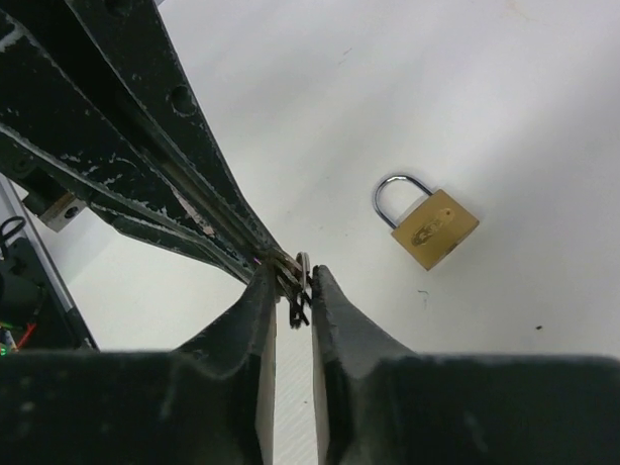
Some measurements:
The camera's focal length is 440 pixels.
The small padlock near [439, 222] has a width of 0.065 metres.
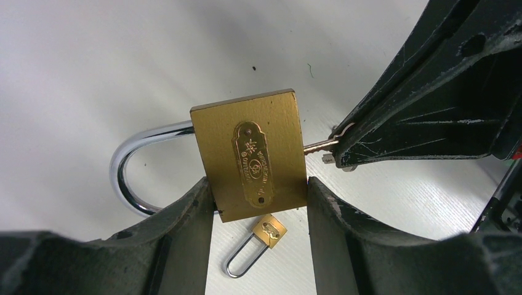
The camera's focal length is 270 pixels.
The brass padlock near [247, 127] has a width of 0.050 metres.
